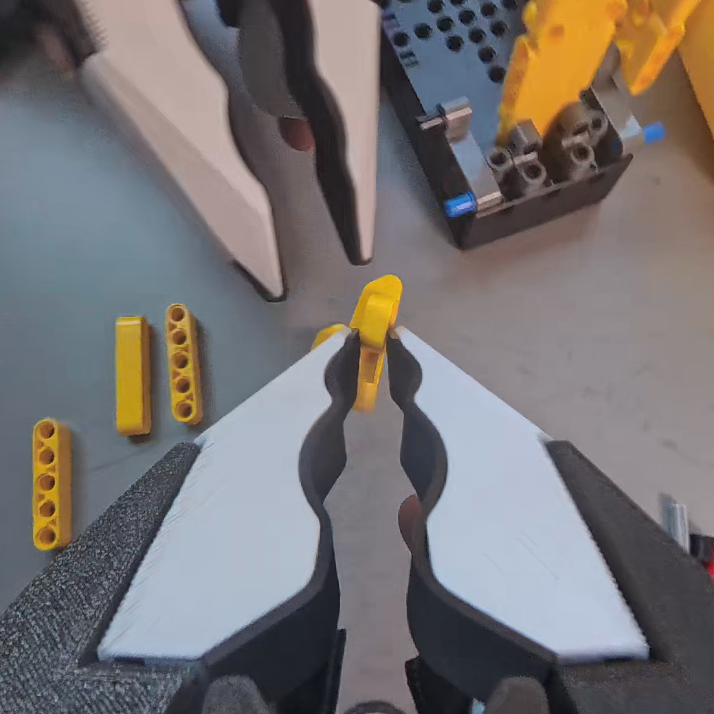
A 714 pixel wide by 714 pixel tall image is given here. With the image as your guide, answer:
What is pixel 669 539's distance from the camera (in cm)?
7.4

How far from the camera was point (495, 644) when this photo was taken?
2.50 inches

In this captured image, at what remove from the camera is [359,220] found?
6.07 inches

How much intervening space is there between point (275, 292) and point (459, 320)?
0.07 metres

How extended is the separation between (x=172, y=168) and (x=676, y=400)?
167mm

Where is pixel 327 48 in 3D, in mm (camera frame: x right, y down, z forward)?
(-7, -74, 140)

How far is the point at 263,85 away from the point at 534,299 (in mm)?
111

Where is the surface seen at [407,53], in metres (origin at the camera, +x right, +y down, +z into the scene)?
(0.017, -0.100, 0.189)

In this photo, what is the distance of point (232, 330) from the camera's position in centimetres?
19.1

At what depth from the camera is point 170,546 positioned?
2.98 inches

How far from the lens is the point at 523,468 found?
0.09 metres

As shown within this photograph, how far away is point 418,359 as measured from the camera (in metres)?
0.12

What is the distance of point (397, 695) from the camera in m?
0.16

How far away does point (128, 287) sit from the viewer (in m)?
0.20

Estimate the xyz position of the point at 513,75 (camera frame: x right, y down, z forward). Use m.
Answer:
(0.042, -0.075, 0.151)
